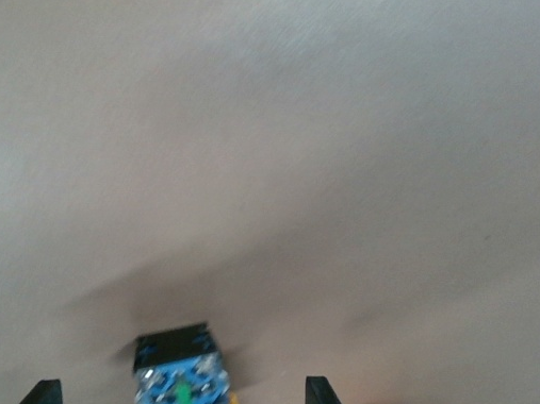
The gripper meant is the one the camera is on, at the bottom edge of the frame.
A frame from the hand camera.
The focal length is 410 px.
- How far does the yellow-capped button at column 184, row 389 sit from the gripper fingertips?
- 0.4 cm.
